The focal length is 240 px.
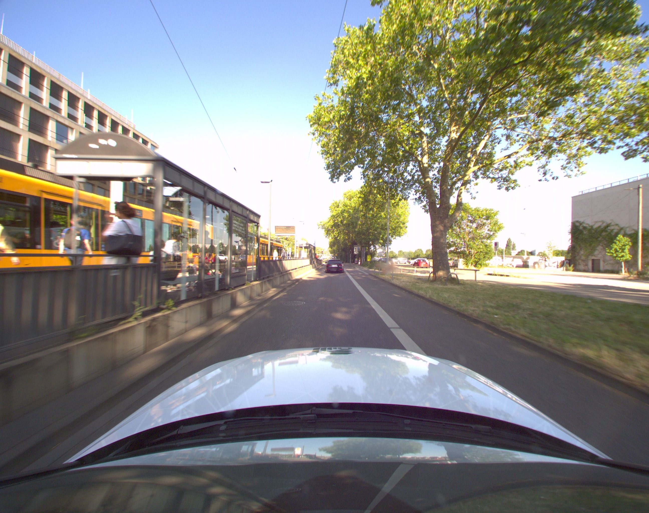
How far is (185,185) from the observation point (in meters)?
4.80

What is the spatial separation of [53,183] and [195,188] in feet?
16.5

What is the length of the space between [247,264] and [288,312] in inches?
103

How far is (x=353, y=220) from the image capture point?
123 feet

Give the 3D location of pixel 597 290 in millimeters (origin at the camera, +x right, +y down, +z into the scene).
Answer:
(11966, 1559, 10846)

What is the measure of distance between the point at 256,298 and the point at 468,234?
35.0m

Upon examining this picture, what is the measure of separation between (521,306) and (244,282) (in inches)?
326

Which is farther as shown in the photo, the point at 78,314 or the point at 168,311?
the point at 168,311

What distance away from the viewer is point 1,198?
6.11m

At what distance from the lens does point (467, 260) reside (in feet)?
111

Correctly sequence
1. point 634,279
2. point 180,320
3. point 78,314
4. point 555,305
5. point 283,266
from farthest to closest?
point 634,279 > point 283,266 > point 555,305 > point 180,320 > point 78,314

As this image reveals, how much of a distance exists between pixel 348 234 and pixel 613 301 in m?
53.1

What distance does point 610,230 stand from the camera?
41.0 meters

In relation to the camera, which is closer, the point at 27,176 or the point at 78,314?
the point at 78,314

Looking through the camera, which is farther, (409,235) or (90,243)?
(409,235)

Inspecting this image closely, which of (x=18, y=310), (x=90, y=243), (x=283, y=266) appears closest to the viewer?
(x=18, y=310)

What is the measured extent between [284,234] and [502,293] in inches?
590

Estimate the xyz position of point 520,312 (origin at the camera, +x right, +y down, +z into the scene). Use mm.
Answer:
(4725, 1405, 6001)

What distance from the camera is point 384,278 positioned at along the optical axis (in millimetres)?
16070

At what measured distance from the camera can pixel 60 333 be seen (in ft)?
8.56

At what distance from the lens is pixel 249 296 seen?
26.6 feet

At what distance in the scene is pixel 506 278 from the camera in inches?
683

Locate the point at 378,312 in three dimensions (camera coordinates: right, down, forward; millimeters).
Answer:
(1332, 1535, 6553)
